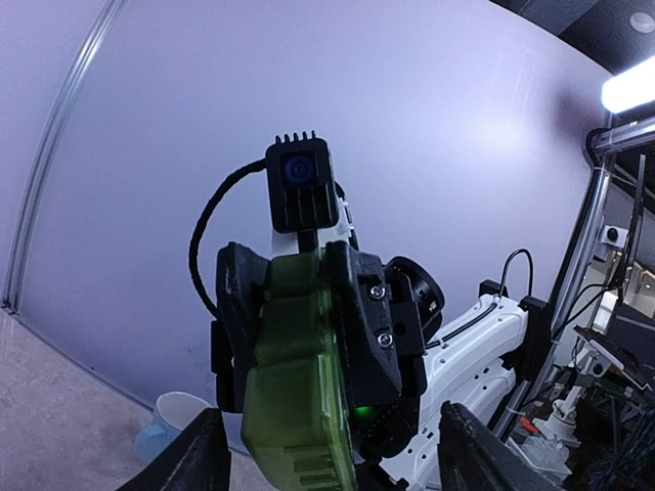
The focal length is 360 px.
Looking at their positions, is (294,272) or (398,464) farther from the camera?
(398,464)

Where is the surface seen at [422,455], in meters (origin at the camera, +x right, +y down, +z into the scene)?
(0.103, 0.232, 0.346)

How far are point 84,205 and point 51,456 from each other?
450 millimetres

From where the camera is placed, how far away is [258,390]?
0.082 metres

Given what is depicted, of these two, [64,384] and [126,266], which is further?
[126,266]

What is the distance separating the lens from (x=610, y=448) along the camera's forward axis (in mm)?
2270

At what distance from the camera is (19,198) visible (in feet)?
1.758

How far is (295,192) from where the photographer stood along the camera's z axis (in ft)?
0.606

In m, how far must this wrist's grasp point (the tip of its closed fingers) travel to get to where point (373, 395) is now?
0.041

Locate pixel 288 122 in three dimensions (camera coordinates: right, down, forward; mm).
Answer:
(-65, -200, 558)

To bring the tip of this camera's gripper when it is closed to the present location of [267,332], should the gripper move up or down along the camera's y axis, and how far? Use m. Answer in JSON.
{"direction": "up", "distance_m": 0.026}

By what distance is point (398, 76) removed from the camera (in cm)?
55.0

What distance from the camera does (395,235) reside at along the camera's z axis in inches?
22.26

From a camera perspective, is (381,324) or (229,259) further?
(381,324)

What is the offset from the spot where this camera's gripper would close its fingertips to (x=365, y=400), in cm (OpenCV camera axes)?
(1.3, 1.0, 3.9)

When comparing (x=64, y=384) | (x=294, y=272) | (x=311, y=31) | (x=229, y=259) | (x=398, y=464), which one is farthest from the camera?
(x=311, y=31)

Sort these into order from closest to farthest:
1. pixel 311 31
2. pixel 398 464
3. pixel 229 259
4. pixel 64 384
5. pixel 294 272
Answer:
pixel 229 259, pixel 294 272, pixel 398 464, pixel 64 384, pixel 311 31

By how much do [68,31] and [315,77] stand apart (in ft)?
1.618

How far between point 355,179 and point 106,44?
0.577m

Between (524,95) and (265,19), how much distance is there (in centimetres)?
48.2

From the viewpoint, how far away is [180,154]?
56.4 centimetres

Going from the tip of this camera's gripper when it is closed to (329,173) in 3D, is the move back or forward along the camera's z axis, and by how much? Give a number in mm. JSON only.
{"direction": "forward", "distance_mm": 92}

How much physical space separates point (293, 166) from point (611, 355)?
1.920 ft

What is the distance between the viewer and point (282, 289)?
0.383 ft

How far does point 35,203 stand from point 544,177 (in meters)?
0.983

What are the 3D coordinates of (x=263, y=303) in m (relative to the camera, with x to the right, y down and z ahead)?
(-0.021, 0.018, 0.113)

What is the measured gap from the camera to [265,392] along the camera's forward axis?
0.265ft
